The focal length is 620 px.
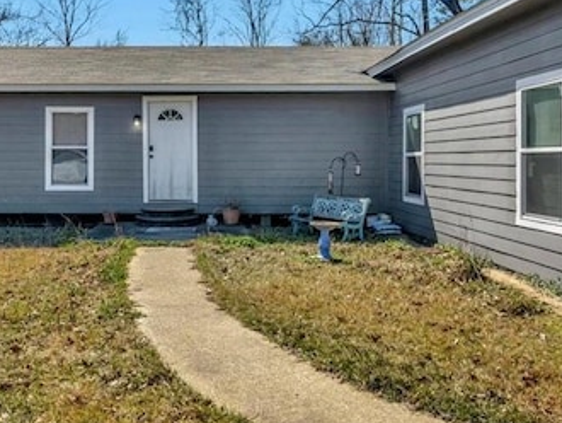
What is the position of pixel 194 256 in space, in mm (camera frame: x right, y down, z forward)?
(-1075, 550, 7629)

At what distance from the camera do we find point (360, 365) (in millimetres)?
3977

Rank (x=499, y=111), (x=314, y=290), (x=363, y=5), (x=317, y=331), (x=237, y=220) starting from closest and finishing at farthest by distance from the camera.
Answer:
(x=317, y=331), (x=314, y=290), (x=499, y=111), (x=237, y=220), (x=363, y=5)

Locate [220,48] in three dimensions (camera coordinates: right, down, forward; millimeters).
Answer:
(-1315, -3520, 13096)

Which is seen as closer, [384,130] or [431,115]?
[431,115]

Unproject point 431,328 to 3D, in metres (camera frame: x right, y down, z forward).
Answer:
(1.10, 0.86, 4.91)

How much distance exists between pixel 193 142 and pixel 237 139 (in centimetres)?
78

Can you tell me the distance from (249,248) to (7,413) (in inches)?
211

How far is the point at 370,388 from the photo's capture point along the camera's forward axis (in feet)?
12.1

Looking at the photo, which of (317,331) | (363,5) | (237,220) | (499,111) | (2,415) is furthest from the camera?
(363,5)

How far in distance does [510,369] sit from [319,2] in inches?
849

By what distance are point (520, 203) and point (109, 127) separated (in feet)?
21.7

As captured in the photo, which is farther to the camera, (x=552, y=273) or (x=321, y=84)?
(x=321, y=84)

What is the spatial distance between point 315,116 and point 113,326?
685cm

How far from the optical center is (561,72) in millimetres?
6037

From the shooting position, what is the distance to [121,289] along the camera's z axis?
19.3 feet

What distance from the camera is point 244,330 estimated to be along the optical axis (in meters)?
4.76

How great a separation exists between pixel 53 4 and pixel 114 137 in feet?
69.3

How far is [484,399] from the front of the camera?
3527 mm

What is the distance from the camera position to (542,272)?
6.58m

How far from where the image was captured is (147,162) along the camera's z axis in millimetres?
10559

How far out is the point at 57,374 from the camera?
3.76 meters

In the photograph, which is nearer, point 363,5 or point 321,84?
point 321,84
